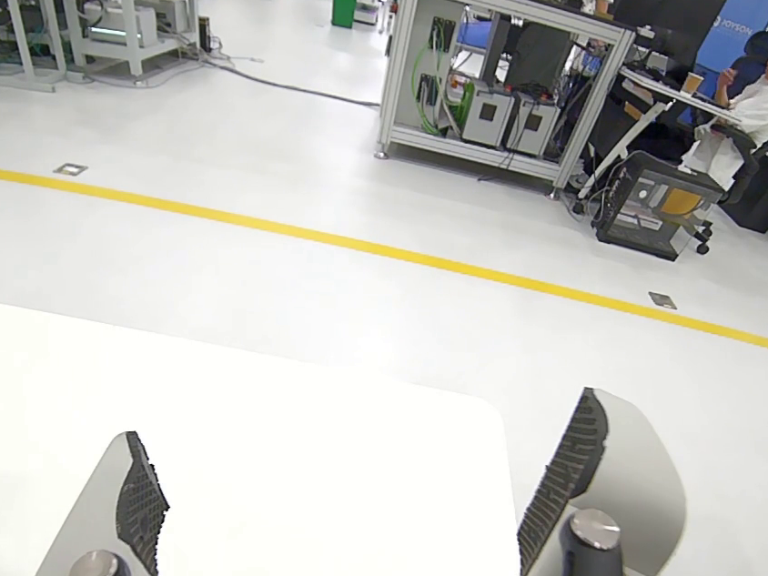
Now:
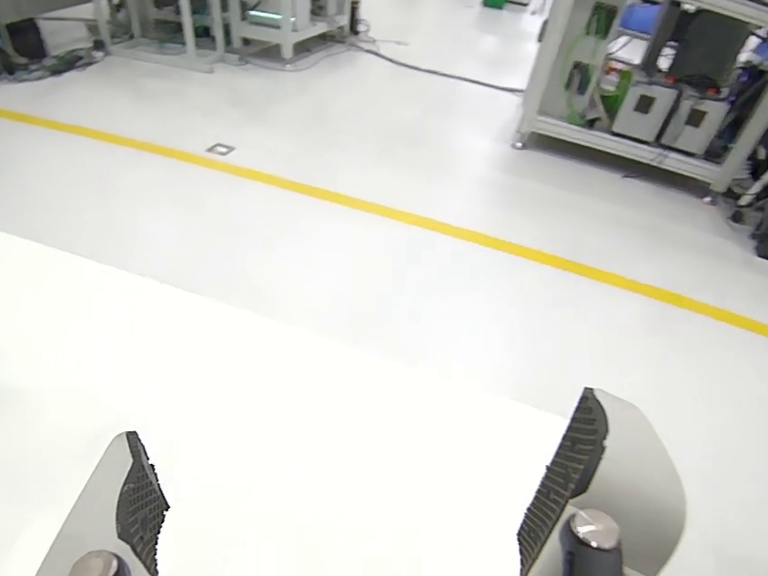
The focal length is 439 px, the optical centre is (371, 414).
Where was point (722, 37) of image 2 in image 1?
[549, 47]
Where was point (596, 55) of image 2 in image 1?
[440, 68]
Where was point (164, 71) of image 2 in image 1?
[0, 92]
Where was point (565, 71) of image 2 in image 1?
[414, 84]
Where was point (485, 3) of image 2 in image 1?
[334, 22]
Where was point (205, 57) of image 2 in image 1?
[45, 77]
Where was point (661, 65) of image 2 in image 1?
[499, 75]
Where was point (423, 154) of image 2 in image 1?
[288, 166]
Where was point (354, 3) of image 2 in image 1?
[203, 20]
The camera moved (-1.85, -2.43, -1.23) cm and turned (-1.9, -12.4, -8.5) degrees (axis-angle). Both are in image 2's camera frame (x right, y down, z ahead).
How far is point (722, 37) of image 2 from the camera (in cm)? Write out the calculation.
In image 1: (549, 47)
Lens distortion: too large to triangulate
Depth ≈ 218.3 cm
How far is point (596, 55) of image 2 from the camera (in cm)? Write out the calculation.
In image 1: (440, 68)
Lens distortion: too large to triangulate
Depth ≈ 212.5 cm
